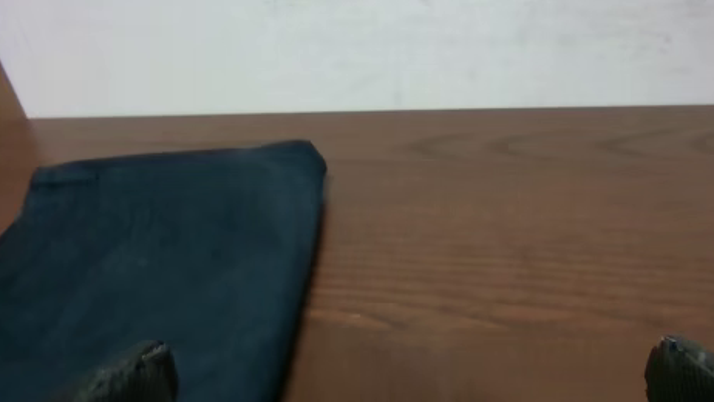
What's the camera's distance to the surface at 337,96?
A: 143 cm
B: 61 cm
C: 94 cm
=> B
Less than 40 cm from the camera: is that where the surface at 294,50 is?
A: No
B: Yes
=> A
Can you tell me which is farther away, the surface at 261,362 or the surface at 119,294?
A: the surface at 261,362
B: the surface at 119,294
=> B
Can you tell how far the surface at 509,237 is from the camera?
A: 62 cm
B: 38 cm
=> B
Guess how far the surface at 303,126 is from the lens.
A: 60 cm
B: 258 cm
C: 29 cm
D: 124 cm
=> A
